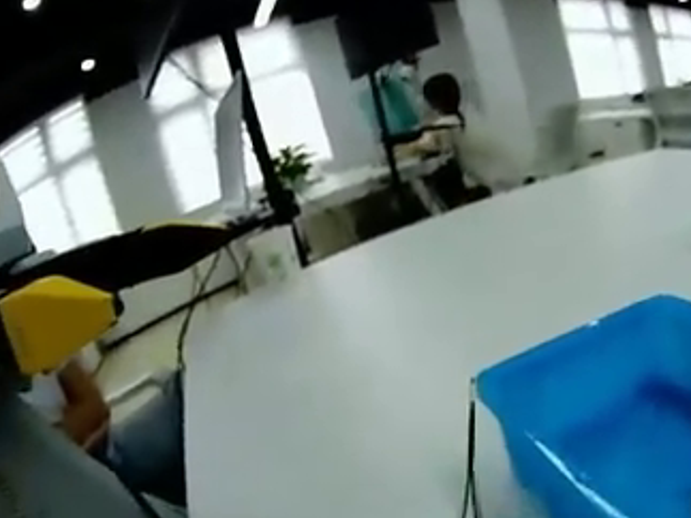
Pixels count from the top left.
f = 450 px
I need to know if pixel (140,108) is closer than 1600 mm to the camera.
No.
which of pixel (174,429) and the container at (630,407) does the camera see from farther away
Pixel (174,429).
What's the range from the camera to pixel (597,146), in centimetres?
Roughly 302.6 cm.
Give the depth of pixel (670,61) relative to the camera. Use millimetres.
Roughly 4649 mm.
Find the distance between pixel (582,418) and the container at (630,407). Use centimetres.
Roughly 2.9 cm.
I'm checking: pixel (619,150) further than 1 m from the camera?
Yes.
